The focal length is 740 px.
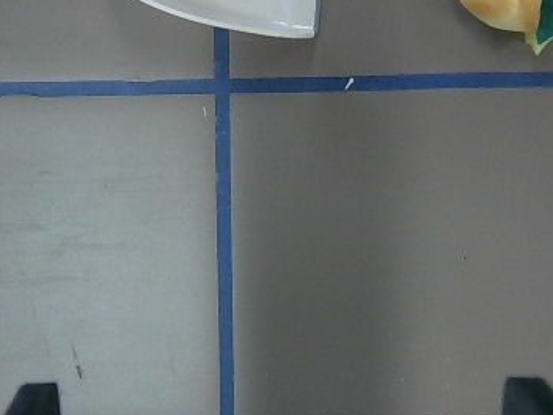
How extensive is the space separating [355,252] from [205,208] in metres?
0.105

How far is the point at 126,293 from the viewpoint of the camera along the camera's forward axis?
0.489 meters

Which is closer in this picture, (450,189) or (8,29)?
(8,29)

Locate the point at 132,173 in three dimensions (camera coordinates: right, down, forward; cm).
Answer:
(-9.4, -2.2, 47.8)

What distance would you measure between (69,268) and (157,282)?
0.195 ft

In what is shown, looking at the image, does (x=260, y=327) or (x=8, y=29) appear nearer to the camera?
(x=8, y=29)

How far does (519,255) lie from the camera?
50.3 centimetres

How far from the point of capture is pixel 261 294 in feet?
1.626

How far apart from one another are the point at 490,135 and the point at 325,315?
16.0cm

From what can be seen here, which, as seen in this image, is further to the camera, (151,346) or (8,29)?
(151,346)

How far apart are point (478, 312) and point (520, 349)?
41mm

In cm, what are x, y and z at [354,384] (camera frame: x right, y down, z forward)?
(5.3, 12.1, 51.0)

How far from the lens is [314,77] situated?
0.476 m

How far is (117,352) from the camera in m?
0.495

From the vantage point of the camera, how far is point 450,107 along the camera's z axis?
48.5 cm

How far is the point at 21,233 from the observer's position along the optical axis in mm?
478

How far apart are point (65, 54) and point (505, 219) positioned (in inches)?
12.10

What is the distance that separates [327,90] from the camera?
0.478m

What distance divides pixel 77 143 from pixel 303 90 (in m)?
0.151

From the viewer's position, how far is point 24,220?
18.79 inches

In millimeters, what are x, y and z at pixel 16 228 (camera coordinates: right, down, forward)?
(-172, 14, 478)
